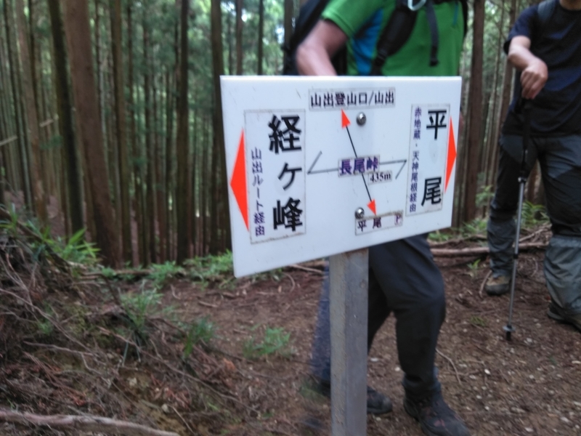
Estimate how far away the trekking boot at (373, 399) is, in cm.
160.4
